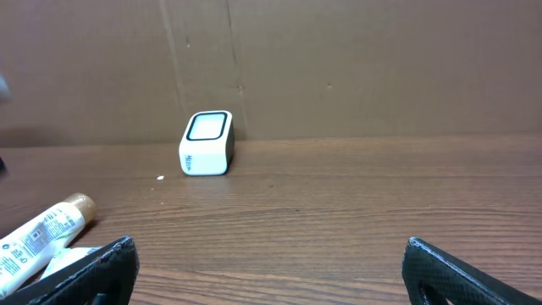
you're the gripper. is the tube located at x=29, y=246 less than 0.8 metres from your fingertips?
Yes.

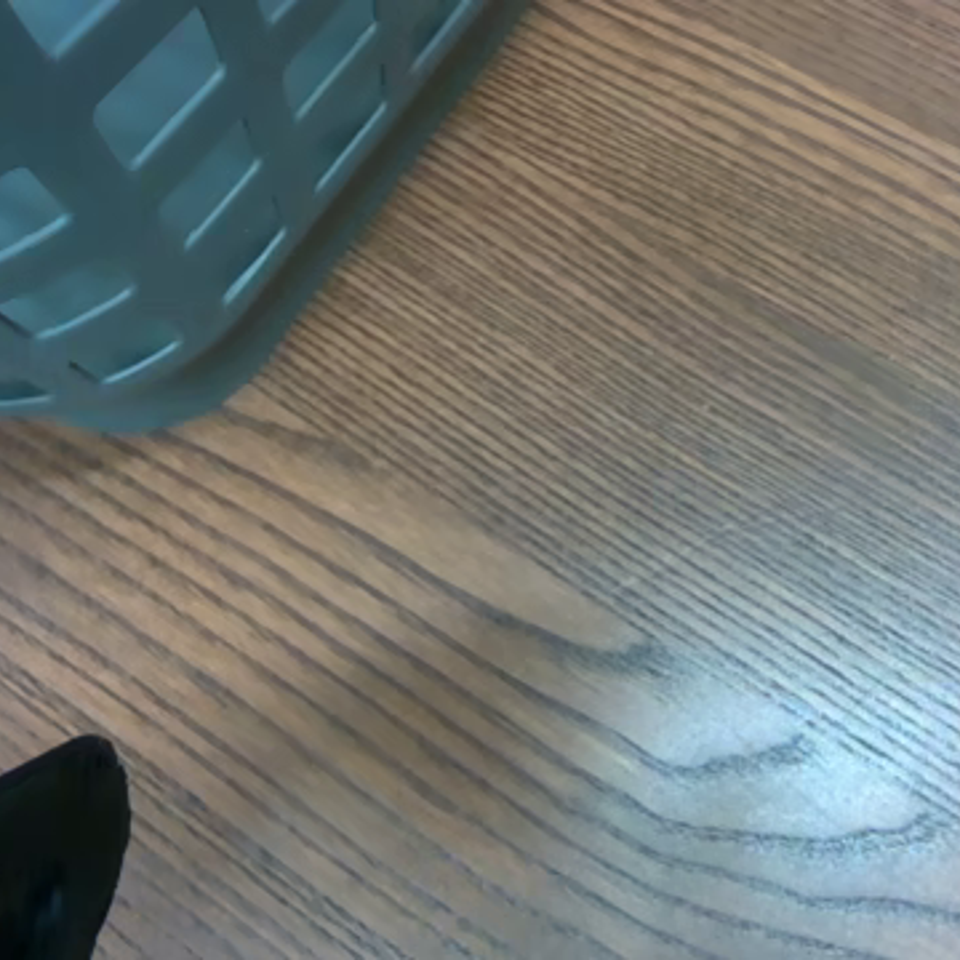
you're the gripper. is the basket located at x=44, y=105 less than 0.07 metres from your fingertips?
No.

